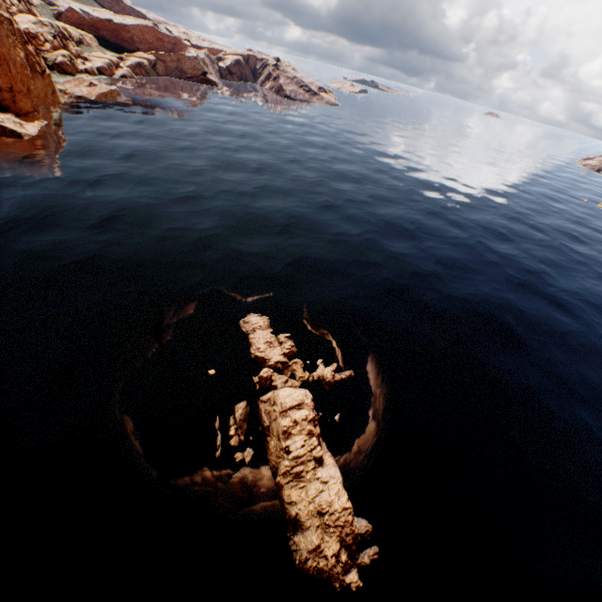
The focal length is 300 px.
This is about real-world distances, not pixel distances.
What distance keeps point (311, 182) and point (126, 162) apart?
28866mm

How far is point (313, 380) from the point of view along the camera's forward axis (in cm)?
2180

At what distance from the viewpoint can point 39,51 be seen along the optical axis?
237 ft

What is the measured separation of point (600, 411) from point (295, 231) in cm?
3401

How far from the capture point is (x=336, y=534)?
1445 cm

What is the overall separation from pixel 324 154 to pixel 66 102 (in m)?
52.8

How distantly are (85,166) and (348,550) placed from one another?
166 feet

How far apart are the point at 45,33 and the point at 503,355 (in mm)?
116551

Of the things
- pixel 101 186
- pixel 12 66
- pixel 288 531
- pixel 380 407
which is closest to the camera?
pixel 288 531

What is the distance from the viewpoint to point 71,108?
57.4 metres

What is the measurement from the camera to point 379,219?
4631 centimetres

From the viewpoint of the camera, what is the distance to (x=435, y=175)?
241 feet

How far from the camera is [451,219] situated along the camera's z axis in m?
52.5

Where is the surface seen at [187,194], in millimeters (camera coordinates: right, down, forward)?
(-15121, -14243, 40156)

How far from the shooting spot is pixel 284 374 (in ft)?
70.8

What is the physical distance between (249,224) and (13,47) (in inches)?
1896

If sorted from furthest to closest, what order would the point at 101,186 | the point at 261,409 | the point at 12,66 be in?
the point at 12,66
the point at 101,186
the point at 261,409

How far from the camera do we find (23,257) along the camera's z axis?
83.5ft

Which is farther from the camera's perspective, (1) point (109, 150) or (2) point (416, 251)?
(1) point (109, 150)

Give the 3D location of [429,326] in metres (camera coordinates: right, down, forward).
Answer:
(12.44, 2.51, 29.17)

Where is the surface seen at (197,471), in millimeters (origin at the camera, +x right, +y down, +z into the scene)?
(-5557, 9128, 16094)

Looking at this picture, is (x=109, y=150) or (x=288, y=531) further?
(x=109, y=150)

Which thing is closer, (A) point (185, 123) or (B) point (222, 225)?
(B) point (222, 225)
